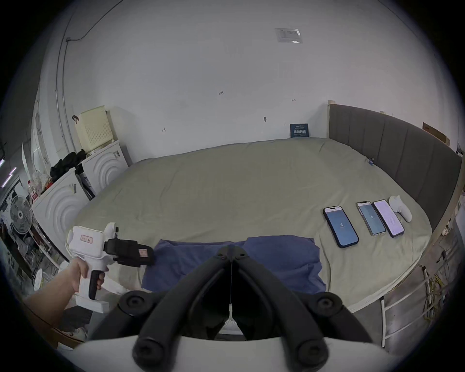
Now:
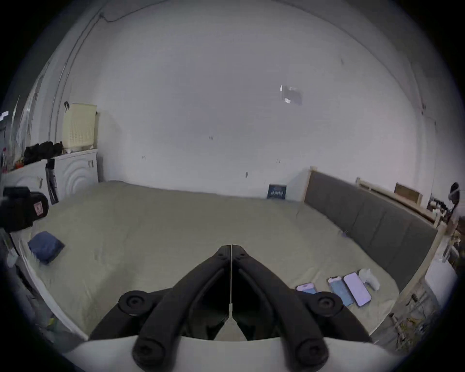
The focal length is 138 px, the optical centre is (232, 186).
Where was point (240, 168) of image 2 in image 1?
[256, 114]
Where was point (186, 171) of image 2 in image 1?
[206, 130]
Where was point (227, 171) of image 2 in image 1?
[244, 120]
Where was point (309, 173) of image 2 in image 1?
[328, 107]
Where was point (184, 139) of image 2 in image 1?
[195, 101]
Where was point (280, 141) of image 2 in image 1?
[289, 80]
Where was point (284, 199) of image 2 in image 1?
[308, 137]
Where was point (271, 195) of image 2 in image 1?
[294, 135]
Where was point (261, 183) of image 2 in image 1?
[281, 124]
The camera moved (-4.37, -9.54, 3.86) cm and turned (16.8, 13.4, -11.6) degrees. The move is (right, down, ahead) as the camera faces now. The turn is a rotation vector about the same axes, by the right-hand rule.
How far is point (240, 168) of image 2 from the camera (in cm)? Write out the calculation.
Match in image 1: (256, 114)
Lens distortion: too large to triangulate
Estimated depth: about 116.5 cm
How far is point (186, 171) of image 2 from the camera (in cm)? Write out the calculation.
Match in image 1: (206, 130)
Lens distortion: small
Without the rotation = (206, 130) rotated by (-16.8, -13.4, 11.6) degrees = (182, 164)
Parallax in y = 164 - 171 = -7 px, too small to triangulate
Estimated depth: about 114.3 cm
